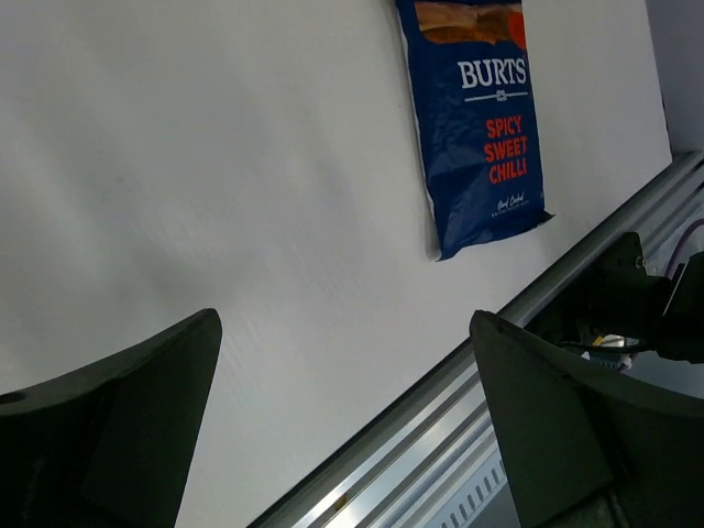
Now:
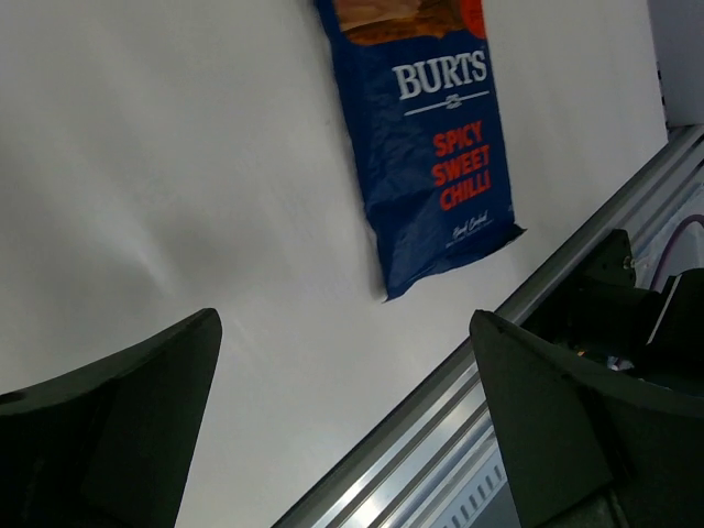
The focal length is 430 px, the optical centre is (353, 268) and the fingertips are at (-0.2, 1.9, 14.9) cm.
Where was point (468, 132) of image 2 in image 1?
[511, 123]
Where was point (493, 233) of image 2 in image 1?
[527, 214]
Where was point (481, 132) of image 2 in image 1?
[520, 125]
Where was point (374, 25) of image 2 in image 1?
[444, 29]
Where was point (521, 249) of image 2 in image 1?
[548, 236]
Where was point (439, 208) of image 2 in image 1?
[488, 181]
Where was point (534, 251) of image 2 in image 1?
[558, 240]
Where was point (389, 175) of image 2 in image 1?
[448, 150]
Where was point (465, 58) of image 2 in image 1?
[511, 63]
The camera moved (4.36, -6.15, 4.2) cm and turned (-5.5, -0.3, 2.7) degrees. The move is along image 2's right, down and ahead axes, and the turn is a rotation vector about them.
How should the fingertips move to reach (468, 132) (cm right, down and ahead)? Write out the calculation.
In image 1: (511, 123)
Lens distortion: small
With the camera's turn undone = (511, 123) rotated by (5.5, 0.3, -2.7) degrees = (512, 67)
Parallax in y = 67 - 132 = -65 px
Pixels from centre = 67 - 268 = -201 px
Depth = (focal length · move down - pixels from centre · move ahead) / parallax = (430 · (-6.15) - (-201) · 4.2) / (-65) = (-2644.5 - (-844.2)) / (-65) = -1800.3 / (-65) = 27.7 cm
Right of the camera = (x - centre x) · depth / focal length = (468 - 353) · 27.7 / 430 = 7.4 cm
Down from the camera = (y - centre y) · depth / focal length = (132 - 268) · 27.7 / 430 = -8.8 cm
From the fingertips = (right, down, depth) - fingertips = (7.4, -8.8, 27.7) - (-0.2, 1.9, 14.9) = (7.6, -10.7, 12.8) cm
Between the fingers? no
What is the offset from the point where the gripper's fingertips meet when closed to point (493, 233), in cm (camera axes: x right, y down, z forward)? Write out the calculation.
In image 1: (527, 214)
Lens distortion: small
With the camera's turn undone = (527, 214) rotated by (5.5, 0.3, -2.7) degrees = (529, 163)
Parallax in y = 163 - 233 = -70 px
Pixels from centre = 163 - 268 = -105 px
Depth = (focal length · move down - pixels from centre · move ahead) / parallax = (430 · (-6.15) - (-105) · 4.2) / (-70) = (-2644.5 - (-441)) / (-70) = -2203.5 / (-70) = 31.5 cm
Right of the camera = (x - centre x) · depth / focal length = (493 - 353) · 31.5 / 430 = 10.3 cm
Down from the camera = (y - centre y) · depth / focal length = (233 - 268) · 31.5 / 430 = -2.6 cm
From the fingertips = (right, down, depth) - fingertips = (10.3, -2.6, 31.5) - (-0.2, 1.9, 14.9) = (10.5, -4.5, 16.6) cm
Between the fingers? no
